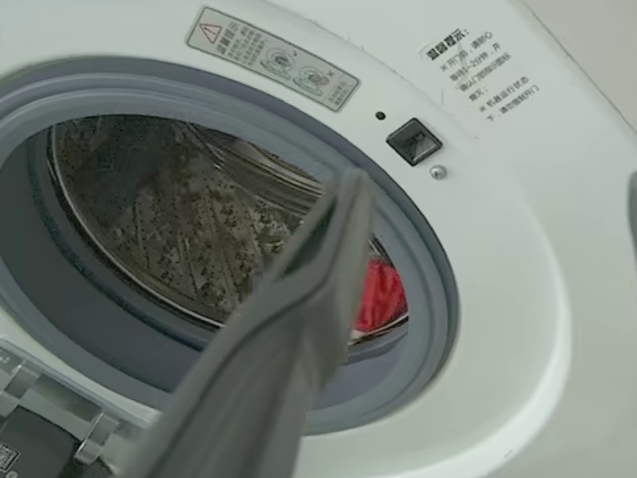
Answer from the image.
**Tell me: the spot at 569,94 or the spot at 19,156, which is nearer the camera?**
The spot at 569,94

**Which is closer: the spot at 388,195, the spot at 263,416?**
The spot at 263,416

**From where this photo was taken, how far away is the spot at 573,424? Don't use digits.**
Forty-four centimetres

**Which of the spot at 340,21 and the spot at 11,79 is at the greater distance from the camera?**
The spot at 11,79

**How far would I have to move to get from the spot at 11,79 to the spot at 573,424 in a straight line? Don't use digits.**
Forty centimetres

